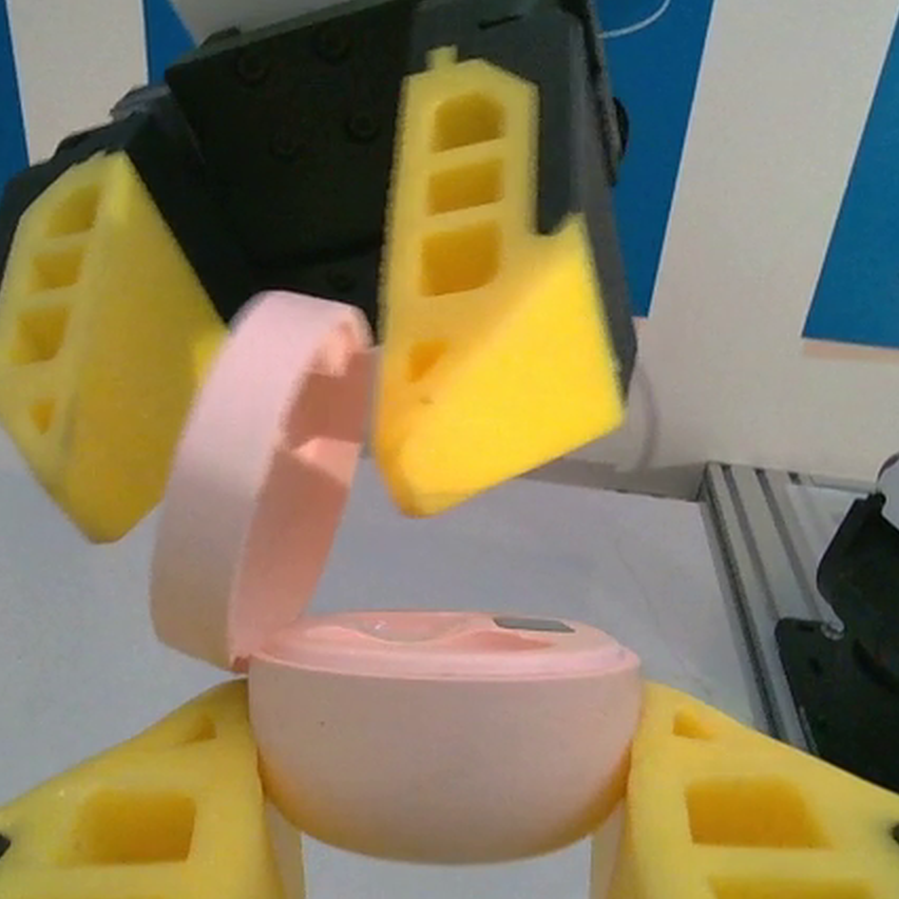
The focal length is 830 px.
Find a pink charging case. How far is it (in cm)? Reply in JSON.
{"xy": [427, 739], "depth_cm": 6.7}
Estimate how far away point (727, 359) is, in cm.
68.8
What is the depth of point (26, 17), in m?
0.64
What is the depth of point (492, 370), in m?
0.10
